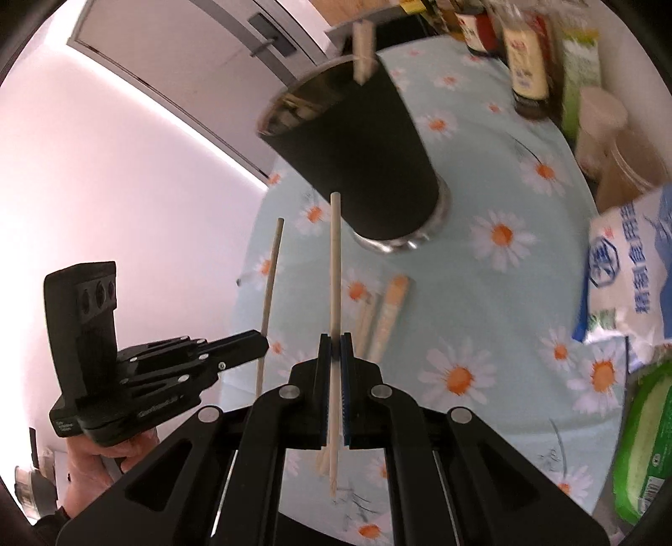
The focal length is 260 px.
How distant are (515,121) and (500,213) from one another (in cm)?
15.1

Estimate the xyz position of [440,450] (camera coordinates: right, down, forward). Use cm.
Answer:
(3.4, 5.4, 6.3)

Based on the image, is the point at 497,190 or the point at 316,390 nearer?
the point at 316,390

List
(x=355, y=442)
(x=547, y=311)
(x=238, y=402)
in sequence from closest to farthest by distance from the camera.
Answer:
(x=355, y=442) → (x=547, y=311) → (x=238, y=402)

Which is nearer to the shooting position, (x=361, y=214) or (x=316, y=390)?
(x=316, y=390)

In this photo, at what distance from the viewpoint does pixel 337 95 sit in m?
0.187

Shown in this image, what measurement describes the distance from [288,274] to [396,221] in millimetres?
161

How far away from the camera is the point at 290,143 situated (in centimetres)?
14.9

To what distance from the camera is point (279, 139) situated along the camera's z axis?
5.80 inches

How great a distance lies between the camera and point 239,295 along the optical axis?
1.217 ft

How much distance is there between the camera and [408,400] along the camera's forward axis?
2.95 inches

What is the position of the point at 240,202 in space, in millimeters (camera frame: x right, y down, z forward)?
(-652, -534, 1667)

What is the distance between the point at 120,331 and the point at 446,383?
1454 mm

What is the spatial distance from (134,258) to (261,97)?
1.080 m

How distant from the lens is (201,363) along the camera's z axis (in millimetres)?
146

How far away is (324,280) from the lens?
0.293 meters

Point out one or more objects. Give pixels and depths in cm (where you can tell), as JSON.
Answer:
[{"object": "green packet", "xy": [643, 441]}, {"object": "cup", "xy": [357, 160], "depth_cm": 15.9}]

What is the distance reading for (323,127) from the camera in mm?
134
